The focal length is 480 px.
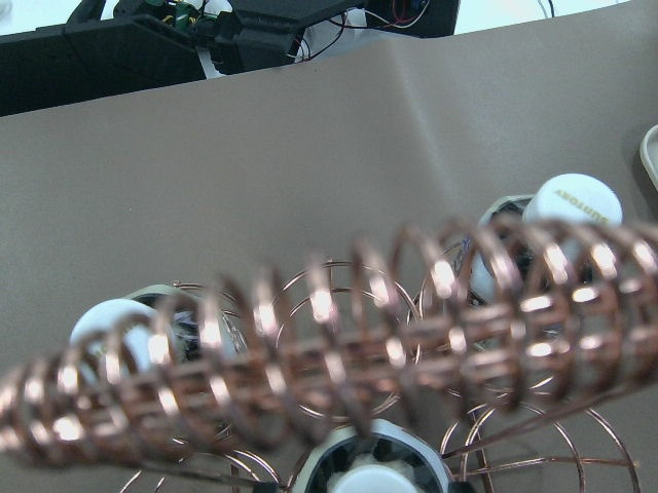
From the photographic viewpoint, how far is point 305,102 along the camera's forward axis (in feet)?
1.49

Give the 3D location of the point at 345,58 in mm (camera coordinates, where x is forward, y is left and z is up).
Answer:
(473, -16, 189)

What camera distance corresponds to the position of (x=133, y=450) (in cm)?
15.0

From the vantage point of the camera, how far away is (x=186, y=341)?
18.1cm

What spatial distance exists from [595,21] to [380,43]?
222 millimetres

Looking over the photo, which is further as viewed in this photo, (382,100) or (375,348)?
(382,100)

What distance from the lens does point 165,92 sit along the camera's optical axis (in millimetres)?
458

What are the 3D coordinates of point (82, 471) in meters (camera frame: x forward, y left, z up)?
(0.339, 0.175, -0.159)

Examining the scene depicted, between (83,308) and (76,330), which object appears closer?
(76,330)

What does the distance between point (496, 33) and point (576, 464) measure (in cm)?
39.7

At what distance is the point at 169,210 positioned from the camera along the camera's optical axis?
0.41 meters

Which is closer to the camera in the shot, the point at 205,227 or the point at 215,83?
the point at 205,227

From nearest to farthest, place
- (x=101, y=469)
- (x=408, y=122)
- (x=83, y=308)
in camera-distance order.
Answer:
(x=101, y=469) < (x=83, y=308) < (x=408, y=122)

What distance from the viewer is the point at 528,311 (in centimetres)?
14.6

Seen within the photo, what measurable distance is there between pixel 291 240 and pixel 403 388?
0.27m

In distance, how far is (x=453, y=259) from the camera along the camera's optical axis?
38.6 cm

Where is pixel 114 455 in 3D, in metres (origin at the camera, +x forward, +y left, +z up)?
(0.151, 0.068, -0.065)

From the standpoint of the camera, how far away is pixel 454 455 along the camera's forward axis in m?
0.33

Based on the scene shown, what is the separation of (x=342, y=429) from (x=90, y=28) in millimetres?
416

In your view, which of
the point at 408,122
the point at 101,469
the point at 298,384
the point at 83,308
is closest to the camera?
the point at 298,384

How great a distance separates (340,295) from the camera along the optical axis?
0.39 metres

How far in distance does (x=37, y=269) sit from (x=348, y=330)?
26.1 cm

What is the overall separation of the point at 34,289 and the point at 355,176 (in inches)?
11.14
